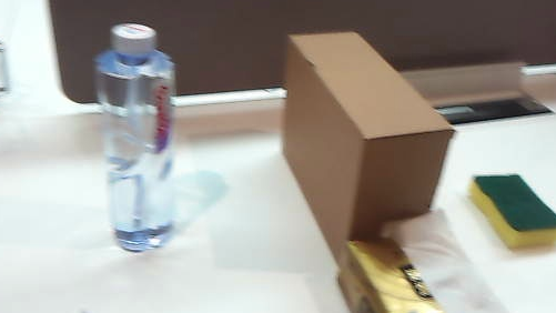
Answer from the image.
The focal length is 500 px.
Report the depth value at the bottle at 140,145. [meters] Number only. 0.462
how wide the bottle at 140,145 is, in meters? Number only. 0.060
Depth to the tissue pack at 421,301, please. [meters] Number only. 0.427
